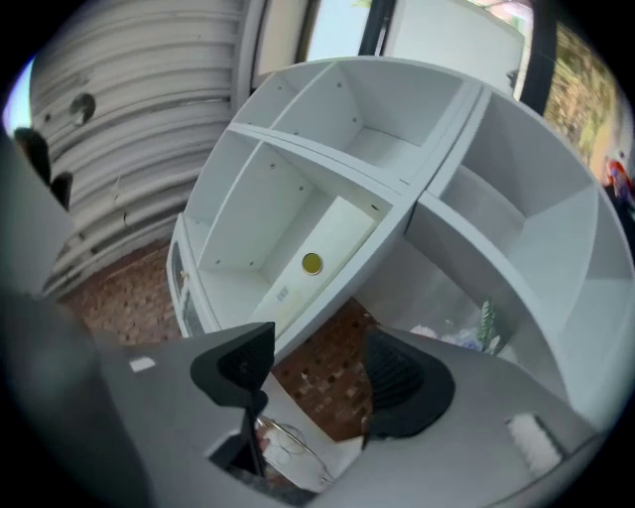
What is the distance between the camera and the brick wall @ x=327, y=382?
a) 30.2 centimeters
b) 56.5 centimeters
c) 16.1 centimeters
d) 105.6 centimeters
=> b
Which is more close to camera, the spot at x=357, y=306 or the white shelf @ x=437, y=189?
a) the spot at x=357, y=306
b) the white shelf @ x=437, y=189
=> b
Find the distance between the spot at x=342, y=131 and the camera.
a) 37.7 centimeters
b) 222.7 centimeters
c) 68.1 centimeters
d) 123.2 centimeters
=> a
What's the additional depth of the spot at x=372, y=320 compared with the spot at x=289, y=275?
a) 15.7 centimeters
b) 123.7 centimeters
c) 62.1 centimeters
d) 31.2 centimeters
=> c
Which of the spot at x=221, y=276 and the spot at x=341, y=357 is at the greater distance from the camera?
a) the spot at x=341, y=357
b) the spot at x=221, y=276
=> a
Is it more than 19 centimeters from the camera to the spot at x=228, y=312?
a) No
b) Yes
=> b
What's the as-the-crow-flies distance from the white shelf @ x=437, y=189 to the brick wall @ x=327, y=382?
a) 81.0 centimeters
b) 40.3 centimeters
=> a
Distance, the spot at x=341, y=357 to the spot at x=357, y=306?
a) 18.3 centimeters
b) 31.6 centimeters
=> b
